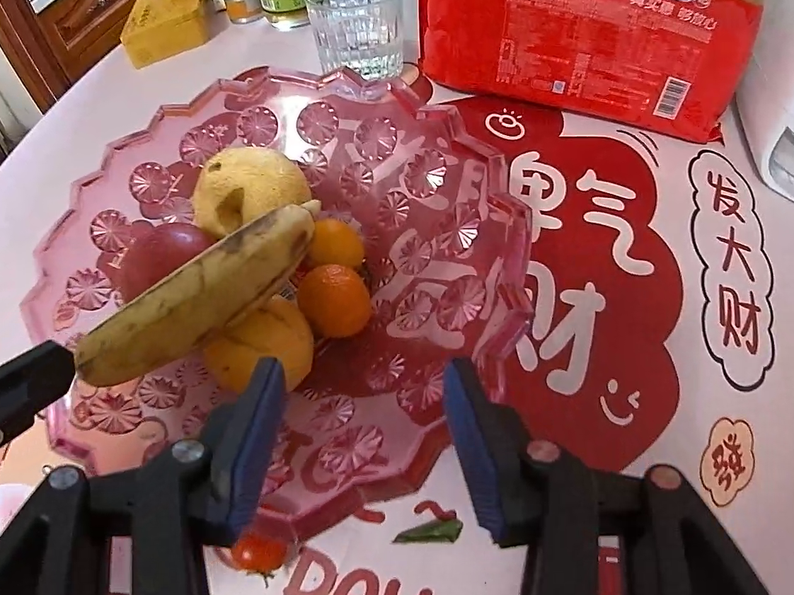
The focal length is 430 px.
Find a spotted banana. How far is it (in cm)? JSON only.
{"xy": [199, 307], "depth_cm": 16.3}
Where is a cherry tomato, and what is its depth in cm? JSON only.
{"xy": [260, 551], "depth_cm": 16.4}
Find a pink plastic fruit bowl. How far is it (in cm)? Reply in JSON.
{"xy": [433, 194], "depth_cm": 24.2}
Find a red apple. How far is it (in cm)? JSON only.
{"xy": [164, 250], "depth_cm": 20.2}
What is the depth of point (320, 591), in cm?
16.9
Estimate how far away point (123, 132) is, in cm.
37.8
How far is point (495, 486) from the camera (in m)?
0.071
